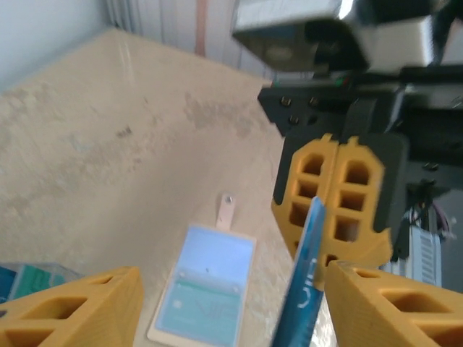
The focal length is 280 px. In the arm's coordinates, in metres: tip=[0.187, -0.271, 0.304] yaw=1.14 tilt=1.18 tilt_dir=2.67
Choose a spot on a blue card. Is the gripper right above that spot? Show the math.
Blue card: pixel (304, 281)
Going straight down, the gripper lands: below the picture
Error right in the picture ~ 0.031 m
Error up in the picture ~ 0.004 m
Picture right, in the arm's axes = (cos(yaw), sin(yaw)) = (cos(1.14), sin(1.14)) = (0.418, 0.909)
Picture up, in the arm's axes = (-sin(yaw), cos(yaw)) = (-0.909, 0.418)
Move = error right * picture right + error up * picture up = 0.031 * (0.418, 0.909) + 0.004 * (-0.909, 0.418) = (0.009, 0.030) m
Goal = tip + move = (0.187, -0.271) + (0.009, 0.030) = (0.196, -0.241) m
Distance to move = sqrt(0.009**2 + 0.030**2) = 0.031 m
Lined up (within 0.02 m)? 0.031 >= 0.02, so no
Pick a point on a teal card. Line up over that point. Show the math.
Teal card: pixel (202, 314)
Going straight down, the gripper lands: below the picture
Error right in the picture ~ -0.005 m
Error up in the picture ~ 0.059 m
Picture right, in the arm's axes = (cos(yaw), sin(yaw)) = (cos(1.14), sin(1.14)) = (0.418, 0.909)
Picture up, in the arm's axes = (-sin(yaw), cos(yaw)) = (-0.909, 0.418)
Move = error right * picture right + error up * picture up = -0.005 * (0.418, 0.909) + 0.059 * (-0.909, 0.418) = (-0.056, 0.020) m
Goal = tip + move = (0.187, -0.271) + (-0.056, 0.020) = (0.131, -0.251) m
Distance to move = sqrt((-0.056)**2 + 0.020**2) = 0.059 m
Lined up already (within 0.02 m)? 0.059 >= 0.02, so no
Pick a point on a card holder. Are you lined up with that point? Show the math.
Card holder: pixel (216, 254)
Going straight down, the gripper lands: below the picture
Error right in the picture ~ 0.010 m
Error up in the picture ~ 0.138 m
Picture right, in the arm's axes = (cos(yaw), sin(yaw)) = (cos(1.14), sin(1.14)) = (0.418, 0.909)
Picture up, in the arm's axes = (-sin(yaw), cos(yaw)) = (-0.909, 0.418)
Move = error right * picture right + error up * picture up = 0.010 * (0.418, 0.909) + 0.138 * (-0.909, 0.418) = (-0.121, 0.067) m
Goal = tip + move = (0.187, -0.271) + (-0.121, 0.067) = (0.066, -0.204) m
Distance to move = sqrt((-0.121)**2 + 0.067**2) = 0.138 m
Lined up (within 0.02 m)? 0.138 >= 0.02, so no
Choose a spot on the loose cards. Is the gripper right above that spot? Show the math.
Loose cards: pixel (32, 279)
Going straight down, the gripper lands: below the picture
Error right in the picture ~ -0.195 m
Error up in the picture ~ 0.078 m
Picture right, in the arm's axes = (cos(yaw), sin(yaw)) = (cos(1.14), sin(1.14)) = (0.418, 0.909)
Picture up, in the arm's axes = (-sin(yaw), cos(yaw)) = (-0.909, 0.418)
Move = error right * picture right + error up * picture up = -0.195 * (0.418, 0.909) + 0.078 * (-0.909, 0.418) = (-0.152, -0.145) m
Goal = tip + move = (0.187, -0.271) + (-0.152, -0.145) = (0.035, -0.416) m
Distance to move = sqrt((-0.152)**2 + (-0.145)**2) = 0.210 m
Lined up (within 0.02 m)? 0.210 >= 0.02, so no
